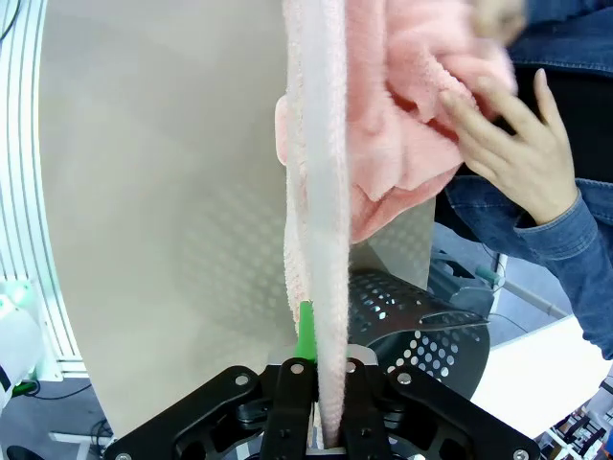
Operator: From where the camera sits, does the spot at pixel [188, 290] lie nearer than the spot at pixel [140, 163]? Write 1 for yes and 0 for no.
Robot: 0
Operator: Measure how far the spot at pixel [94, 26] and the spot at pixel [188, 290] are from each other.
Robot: Roughly 401 millimeters in a straight line.
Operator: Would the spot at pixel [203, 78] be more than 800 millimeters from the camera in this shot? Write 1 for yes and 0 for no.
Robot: 0
